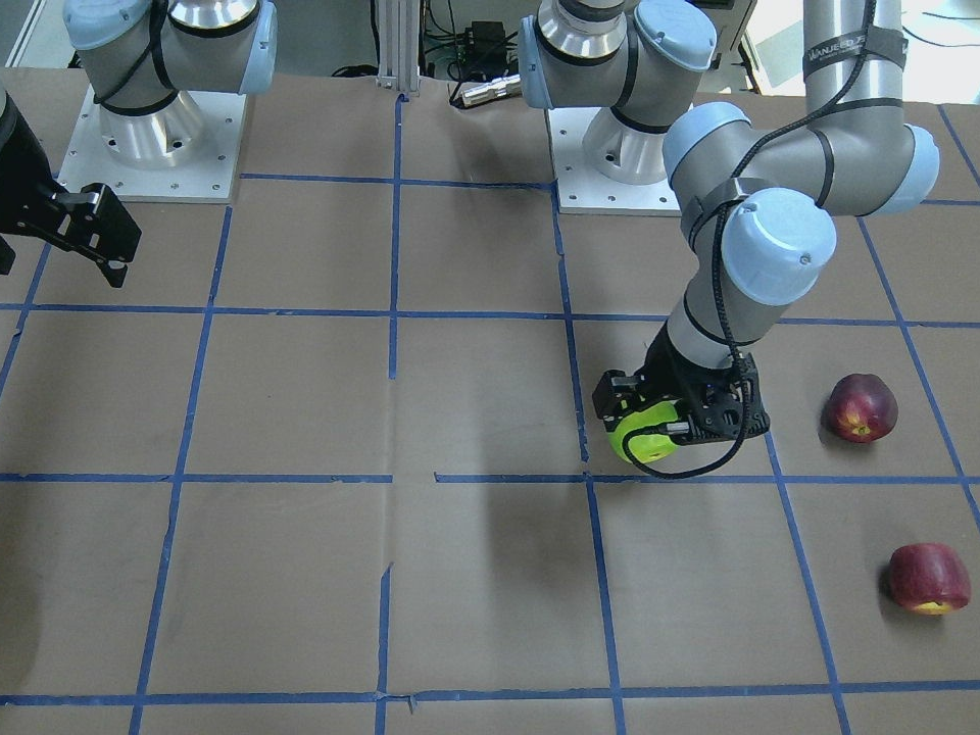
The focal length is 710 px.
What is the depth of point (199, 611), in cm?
76.8
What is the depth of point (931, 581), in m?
0.755
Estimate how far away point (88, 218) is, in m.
0.486
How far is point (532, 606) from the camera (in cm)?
78.4
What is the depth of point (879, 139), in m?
0.584
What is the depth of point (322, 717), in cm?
71.9
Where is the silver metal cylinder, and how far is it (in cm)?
(489, 90), 117.7 cm
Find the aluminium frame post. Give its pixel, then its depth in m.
(397, 30), 1.099 m
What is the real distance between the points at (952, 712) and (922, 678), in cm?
3.9
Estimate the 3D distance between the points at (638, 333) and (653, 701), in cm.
46.2
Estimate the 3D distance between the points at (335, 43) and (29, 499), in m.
1.902
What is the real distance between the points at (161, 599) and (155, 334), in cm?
35.1
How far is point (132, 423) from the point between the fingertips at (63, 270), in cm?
33.4
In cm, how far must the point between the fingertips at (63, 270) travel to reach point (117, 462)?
33.7
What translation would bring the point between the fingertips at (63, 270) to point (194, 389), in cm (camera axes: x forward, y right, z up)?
32.4, -0.9, -10.5
